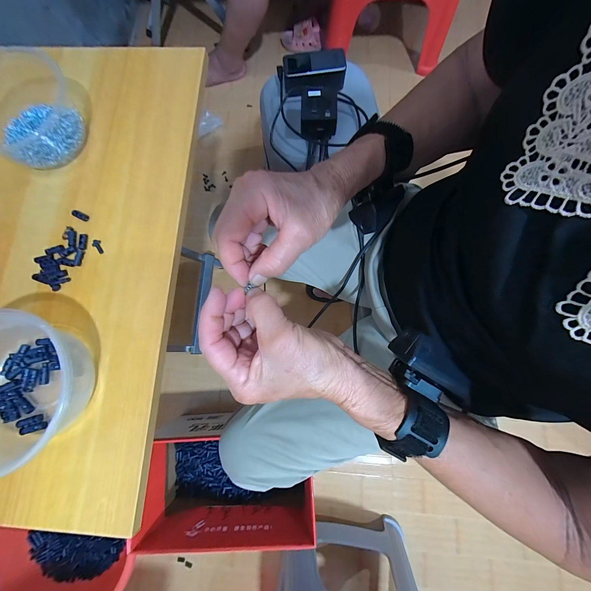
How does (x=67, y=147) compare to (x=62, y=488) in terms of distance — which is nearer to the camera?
(x=62, y=488)

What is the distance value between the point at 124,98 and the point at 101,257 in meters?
0.23

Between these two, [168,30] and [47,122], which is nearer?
[47,122]

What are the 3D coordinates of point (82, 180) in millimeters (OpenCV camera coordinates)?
(-273, -147, 327)

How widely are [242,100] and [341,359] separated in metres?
1.13

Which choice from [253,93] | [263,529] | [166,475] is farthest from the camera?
[253,93]

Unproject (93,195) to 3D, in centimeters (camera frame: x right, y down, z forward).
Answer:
(-25.7, -12.7, 32.3)

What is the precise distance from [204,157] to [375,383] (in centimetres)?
99.6

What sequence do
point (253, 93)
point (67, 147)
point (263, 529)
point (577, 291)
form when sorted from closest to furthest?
1. point (577, 291)
2. point (67, 147)
3. point (263, 529)
4. point (253, 93)

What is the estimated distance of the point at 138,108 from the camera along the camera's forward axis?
1.123 feet

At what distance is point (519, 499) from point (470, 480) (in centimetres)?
3.4

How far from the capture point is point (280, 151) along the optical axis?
1.826 ft

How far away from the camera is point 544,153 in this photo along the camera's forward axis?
150 mm

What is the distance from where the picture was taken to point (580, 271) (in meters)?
0.15

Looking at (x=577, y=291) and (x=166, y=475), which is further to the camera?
(x=166, y=475)

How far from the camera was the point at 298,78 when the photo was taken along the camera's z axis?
548mm

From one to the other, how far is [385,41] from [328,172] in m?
1.23

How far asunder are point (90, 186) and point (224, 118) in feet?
2.65

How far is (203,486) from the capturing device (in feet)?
2.20

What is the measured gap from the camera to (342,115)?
1.884ft

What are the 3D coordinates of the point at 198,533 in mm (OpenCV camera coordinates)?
(-206, 506, 542)

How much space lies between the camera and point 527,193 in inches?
6.39

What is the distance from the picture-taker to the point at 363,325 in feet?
1.34
